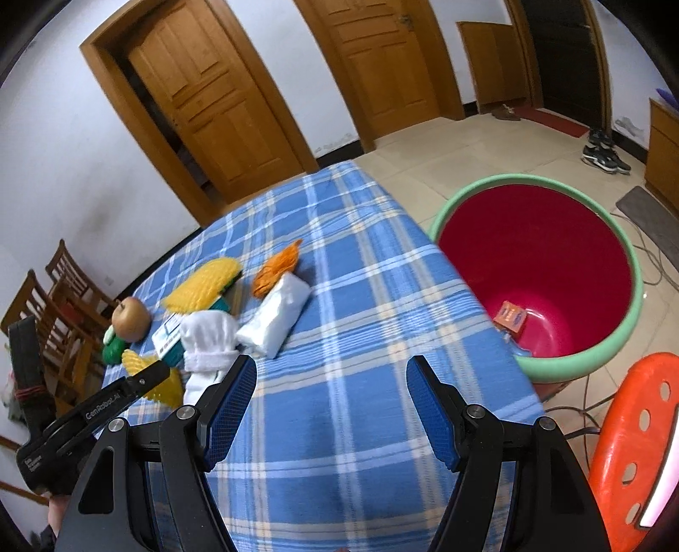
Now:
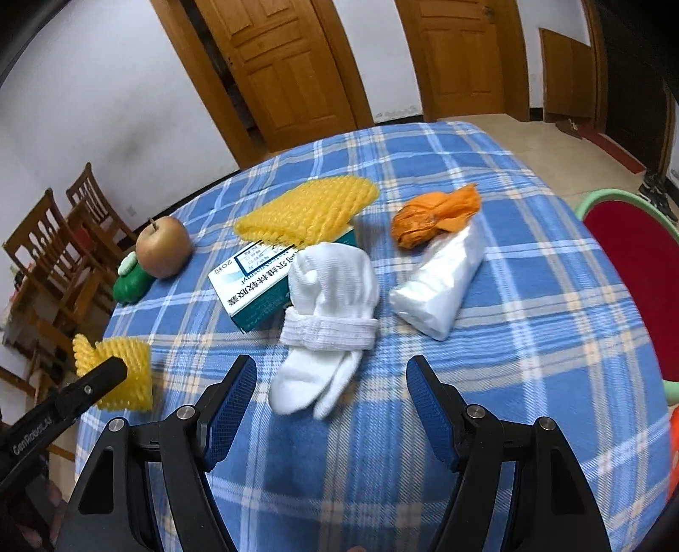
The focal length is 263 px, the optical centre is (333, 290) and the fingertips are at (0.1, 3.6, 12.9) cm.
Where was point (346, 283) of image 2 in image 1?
[208, 333]
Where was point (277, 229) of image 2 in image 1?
[179, 306]
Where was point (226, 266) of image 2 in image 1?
[160, 330]
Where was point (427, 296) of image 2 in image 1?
[252, 333]
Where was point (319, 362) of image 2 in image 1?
[204, 379]
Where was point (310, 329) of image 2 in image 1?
[192, 361]
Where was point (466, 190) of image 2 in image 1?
[287, 250]
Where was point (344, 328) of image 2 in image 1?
[211, 358]
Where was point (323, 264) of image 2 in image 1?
[192, 325]
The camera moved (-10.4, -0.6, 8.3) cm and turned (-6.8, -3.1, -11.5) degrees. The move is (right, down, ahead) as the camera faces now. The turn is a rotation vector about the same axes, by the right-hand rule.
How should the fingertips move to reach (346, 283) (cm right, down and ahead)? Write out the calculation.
Match in image 1: (208, 333)
Lens distortion: too large to triangulate
Estimated depth ≈ 12.5 cm
Right of the camera = (x - centre x) * depth / focal length = (346 - 333) * 12.5 / 263 = 0.6 cm
Down from the camera = (y - centre y) * depth / focal length = (283 - 290) * 12.5 / 263 = -0.3 cm
Offset = (right, down, depth) - fingertips = (0.6, -0.3, 12.5) - (0.1, 3.6, 12.9) = (0.5, -3.9, -0.4) cm
Would the fingertips close on that exact spot? no
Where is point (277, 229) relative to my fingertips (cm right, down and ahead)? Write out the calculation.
Match in image 1: (179, 306)
Lens distortion: too large to triangulate
Estimated depth ≈ 15.0 cm
Right of the camera ≈ -3.3 cm
Down from the camera ≈ -3.6 cm
Offset = (right, down, depth) - fingertips = (-3.3, -3.6, 15.0) - (0.1, 3.6, 12.9) = (-3.4, -7.2, 2.1) cm
Would the fingertips close on that exact spot? no
